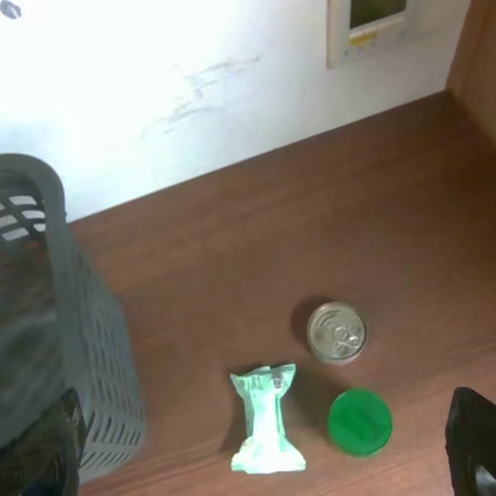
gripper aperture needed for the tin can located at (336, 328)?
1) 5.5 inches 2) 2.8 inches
2)
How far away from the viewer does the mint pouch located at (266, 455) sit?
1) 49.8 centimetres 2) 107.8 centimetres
1)
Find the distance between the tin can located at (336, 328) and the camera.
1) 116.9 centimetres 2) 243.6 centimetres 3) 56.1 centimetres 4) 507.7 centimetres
3)
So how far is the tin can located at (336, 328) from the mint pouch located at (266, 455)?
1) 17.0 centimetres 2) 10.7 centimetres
1)
